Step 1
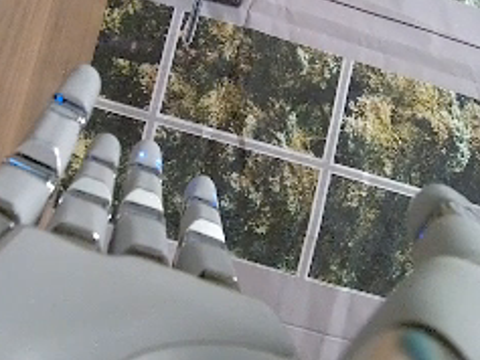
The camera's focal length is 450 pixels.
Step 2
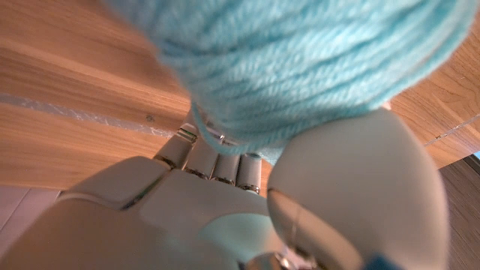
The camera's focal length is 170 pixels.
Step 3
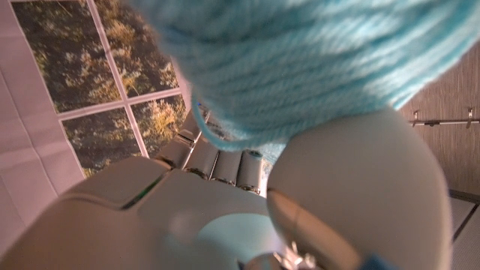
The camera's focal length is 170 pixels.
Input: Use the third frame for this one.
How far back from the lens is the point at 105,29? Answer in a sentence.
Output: In camera coordinates, the point at 105,29 has a depth of 34 centimetres.
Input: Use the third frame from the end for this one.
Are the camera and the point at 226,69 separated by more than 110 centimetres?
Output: no
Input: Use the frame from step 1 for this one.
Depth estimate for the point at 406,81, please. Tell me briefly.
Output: The scene depth at the point at 406,81 is 53 centimetres.
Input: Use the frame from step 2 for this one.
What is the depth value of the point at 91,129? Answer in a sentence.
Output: The point at 91,129 has a depth from the camera of 27 centimetres.
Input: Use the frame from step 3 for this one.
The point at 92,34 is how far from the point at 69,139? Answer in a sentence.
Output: The direct distance between the point at 69,139 and the point at 92,34 works out to 20 centimetres.
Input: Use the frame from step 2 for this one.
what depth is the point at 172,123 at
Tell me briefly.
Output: The point at 172,123 sits 28 centimetres from the camera.
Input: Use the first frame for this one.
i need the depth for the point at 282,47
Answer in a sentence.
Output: The point at 282,47 lies at roughly 51 centimetres from the camera.
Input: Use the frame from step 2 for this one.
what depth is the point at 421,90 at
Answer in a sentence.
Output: The picture puts the point at 421,90 at a depth of 30 centimetres.
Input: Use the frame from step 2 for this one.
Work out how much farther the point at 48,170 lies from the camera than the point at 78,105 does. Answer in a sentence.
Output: From the camera, the point at 48,170 is more distant than the point at 78,105 by 9 centimetres.
